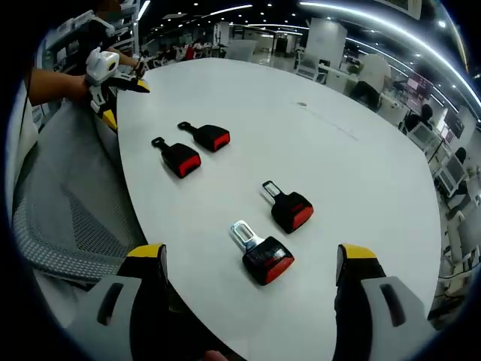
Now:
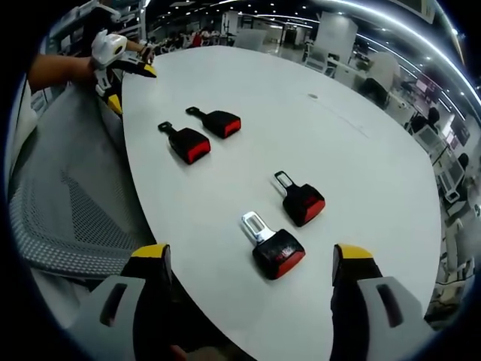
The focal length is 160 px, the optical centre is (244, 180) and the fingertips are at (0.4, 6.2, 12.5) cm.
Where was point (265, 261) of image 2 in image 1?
[254, 267]
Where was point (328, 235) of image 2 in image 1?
[318, 240]
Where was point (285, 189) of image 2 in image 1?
[273, 197]
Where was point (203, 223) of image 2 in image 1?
[195, 233]
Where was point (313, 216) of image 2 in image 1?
[301, 223]
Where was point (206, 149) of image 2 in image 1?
[196, 163]
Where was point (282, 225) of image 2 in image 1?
[270, 232]
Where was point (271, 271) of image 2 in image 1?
[261, 277]
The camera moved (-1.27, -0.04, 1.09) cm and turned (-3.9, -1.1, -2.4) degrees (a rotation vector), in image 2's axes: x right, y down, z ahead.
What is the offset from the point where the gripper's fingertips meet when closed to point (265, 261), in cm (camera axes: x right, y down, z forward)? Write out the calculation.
Same point in image 1: (254, 267)
Lens distortion: too large to triangulate
Estimated depth ≈ 16.4 cm
Right of the camera ≈ 2.4 cm
Down from the camera ≈ 9.1 cm
Offset = (right, down, depth) - fingertips = (2.4, 9.1, 16.4) - (0.4, 6.2, 12.5) = (2.0, 2.9, 3.9) cm
Between the fingers? no
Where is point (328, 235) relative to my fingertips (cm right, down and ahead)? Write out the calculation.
Same point in image 1: (318, 240)
Lens distortion: too large to triangulate
Estimated depth ≈ 21.0 cm
Right of the camera ≈ 12.9 cm
Down from the camera ≈ 8.4 cm
Offset = (right, down, depth) - fingertips = (12.9, 8.4, 21.0) - (0.4, 6.2, 12.5) = (12.5, 2.2, 8.5) cm
Between the fingers? no
